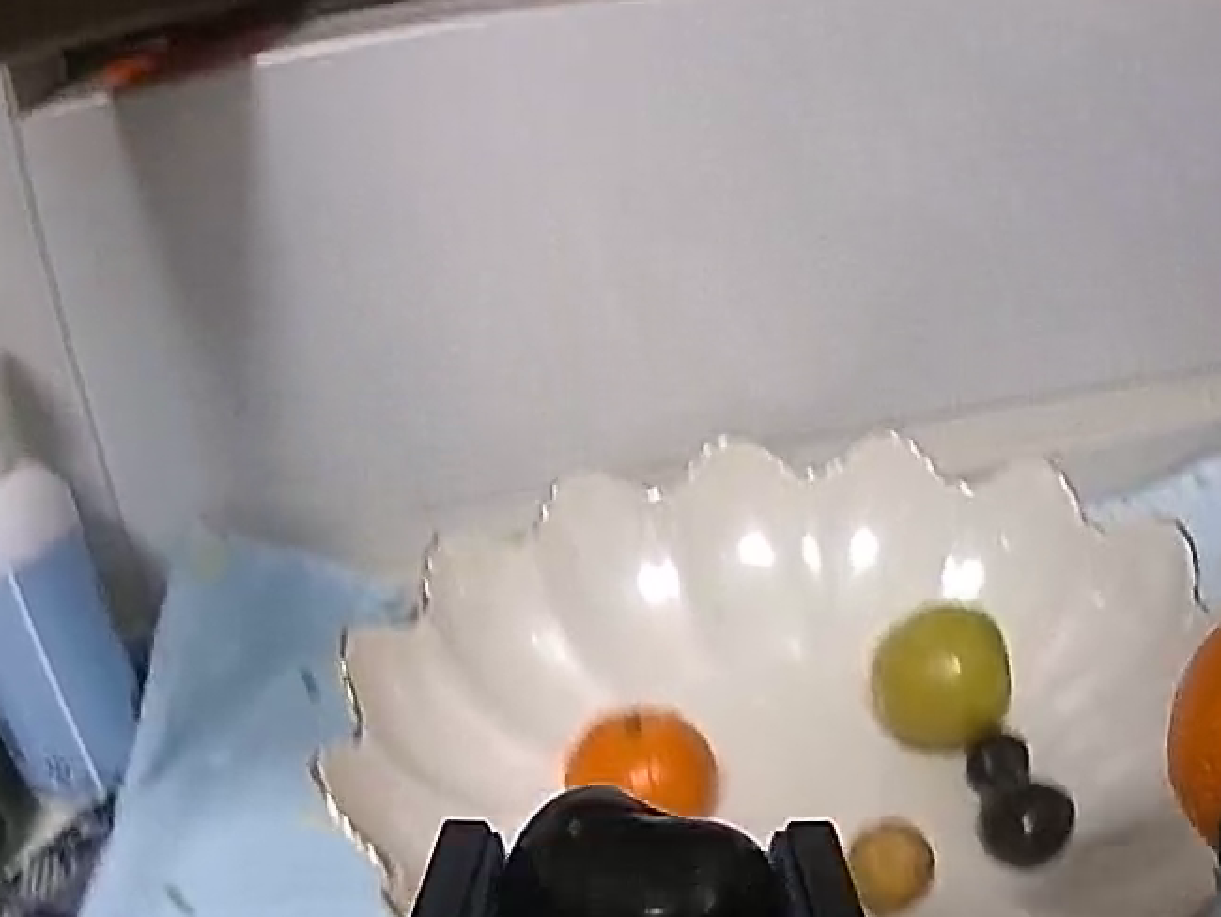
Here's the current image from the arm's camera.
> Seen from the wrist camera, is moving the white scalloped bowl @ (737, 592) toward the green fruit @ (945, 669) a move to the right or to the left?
right
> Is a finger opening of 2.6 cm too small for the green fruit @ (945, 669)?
yes
